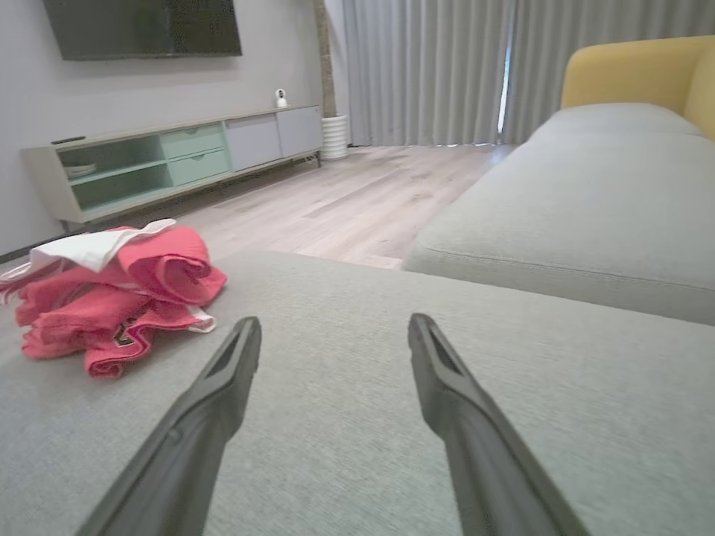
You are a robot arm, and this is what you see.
**Question:** Distance of the garment seen at (112, 294) from the lens?
**Answer:** 12.6 inches

**Question:** Let me check the distance from pixel (661, 395) to the garment seen at (112, 294).
**Answer:** 16.5 inches

**Question:** At what distance from the camera does pixel (465, 156) appear?
**Answer:** 120.6 inches

**Question:** how much further back is pixel (56, 260) compared to pixel (661, 395)
**Answer:** 3.4 inches

**Question:** How far apart are pixel (116, 36) and pixel (56, 260) in real space, point to point?
**Answer:** 90.7 inches

**Question:** the depth at pixel (202, 40)?
**Answer:** 93.9 inches

